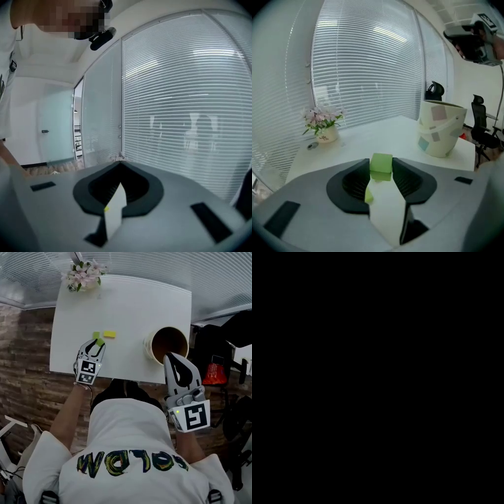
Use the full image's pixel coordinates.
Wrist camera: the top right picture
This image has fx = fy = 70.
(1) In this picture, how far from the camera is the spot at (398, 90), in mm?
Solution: about 614 millimeters
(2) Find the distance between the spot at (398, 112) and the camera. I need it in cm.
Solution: about 69.3 centimeters
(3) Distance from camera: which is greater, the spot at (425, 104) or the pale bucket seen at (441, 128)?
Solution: the spot at (425, 104)
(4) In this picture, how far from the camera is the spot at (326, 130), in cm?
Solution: about 32.7 centimeters
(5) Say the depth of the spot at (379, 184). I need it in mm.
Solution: about 174 millimeters
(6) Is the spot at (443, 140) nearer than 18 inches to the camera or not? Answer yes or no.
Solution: yes
